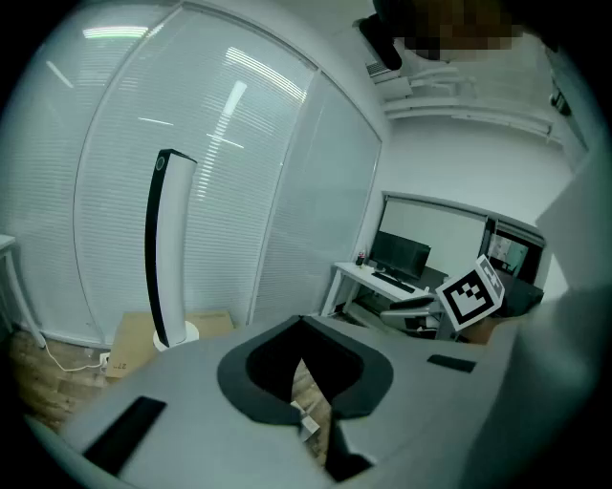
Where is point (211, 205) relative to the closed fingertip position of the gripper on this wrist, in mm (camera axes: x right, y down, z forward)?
(-515, -274, 588)

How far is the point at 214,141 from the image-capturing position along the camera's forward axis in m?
0.591

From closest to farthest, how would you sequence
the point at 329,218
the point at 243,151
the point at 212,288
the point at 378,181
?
1. the point at 243,151
2. the point at 212,288
3. the point at 329,218
4. the point at 378,181

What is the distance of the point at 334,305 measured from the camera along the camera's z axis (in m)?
1.853

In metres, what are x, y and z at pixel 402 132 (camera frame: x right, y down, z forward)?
(1.396, -1.632, 1.512)

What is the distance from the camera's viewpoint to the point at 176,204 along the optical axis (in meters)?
0.388

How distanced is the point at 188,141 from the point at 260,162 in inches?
16.33

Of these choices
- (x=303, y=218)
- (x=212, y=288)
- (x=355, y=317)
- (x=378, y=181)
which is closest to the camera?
(x=212, y=288)

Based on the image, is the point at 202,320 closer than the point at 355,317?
Yes

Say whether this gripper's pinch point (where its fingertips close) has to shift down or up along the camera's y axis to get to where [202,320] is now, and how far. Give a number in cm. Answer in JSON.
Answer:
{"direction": "down", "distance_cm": 40.2}

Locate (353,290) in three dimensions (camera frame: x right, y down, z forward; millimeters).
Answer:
(673, 621, 1886)

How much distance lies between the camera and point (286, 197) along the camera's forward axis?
0.968 meters

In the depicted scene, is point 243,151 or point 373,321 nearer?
point 243,151

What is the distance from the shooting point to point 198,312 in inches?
30.04

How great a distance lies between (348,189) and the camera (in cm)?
135.2

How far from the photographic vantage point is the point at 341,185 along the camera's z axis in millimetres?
1274

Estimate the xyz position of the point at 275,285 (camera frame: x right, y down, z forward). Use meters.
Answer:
(-0.234, 0.322, 1.150)

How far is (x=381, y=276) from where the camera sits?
134.6cm

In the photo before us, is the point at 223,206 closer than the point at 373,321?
Yes

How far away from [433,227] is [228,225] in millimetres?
2072

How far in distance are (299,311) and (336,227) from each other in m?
0.960

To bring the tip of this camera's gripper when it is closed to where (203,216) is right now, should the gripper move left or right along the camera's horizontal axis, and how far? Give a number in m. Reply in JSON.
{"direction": "left", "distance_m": 0.559}

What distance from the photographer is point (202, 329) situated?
0.657 m

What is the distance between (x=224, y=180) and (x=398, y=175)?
6.469 ft

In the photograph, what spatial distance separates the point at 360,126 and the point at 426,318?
175.2 cm

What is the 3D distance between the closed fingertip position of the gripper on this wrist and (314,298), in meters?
1.527

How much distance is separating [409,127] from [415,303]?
8.224 feet
